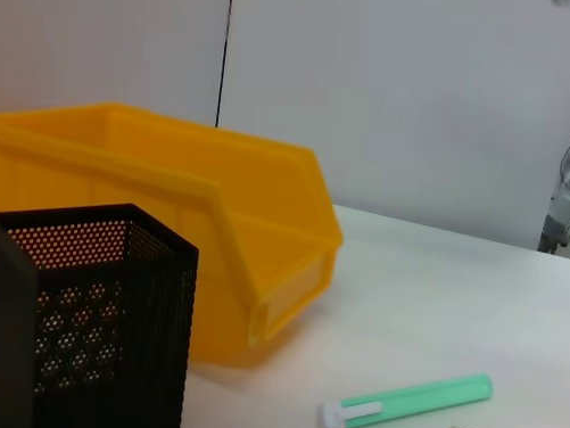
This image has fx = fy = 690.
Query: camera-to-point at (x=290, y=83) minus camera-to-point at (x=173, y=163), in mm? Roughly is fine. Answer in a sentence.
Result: Behind the point at (x=173, y=163), at a greater camera distance, sits the point at (x=290, y=83), by 274 millimetres.
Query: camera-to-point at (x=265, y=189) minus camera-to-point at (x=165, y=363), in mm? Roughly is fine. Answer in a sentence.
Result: Behind the point at (x=165, y=363), at a greater camera distance, sits the point at (x=265, y=189), by 194 millimetres.
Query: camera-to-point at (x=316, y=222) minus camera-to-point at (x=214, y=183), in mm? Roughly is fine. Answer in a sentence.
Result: Behind the point at (x=214, y=183), at a greater camera distance, sits the point at (x=316, y=222), by 120 millimetres.
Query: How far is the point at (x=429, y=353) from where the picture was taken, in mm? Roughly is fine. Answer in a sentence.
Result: In camera coordinates, the point at (x=429, y=353) has a depth of 483 millimetres.
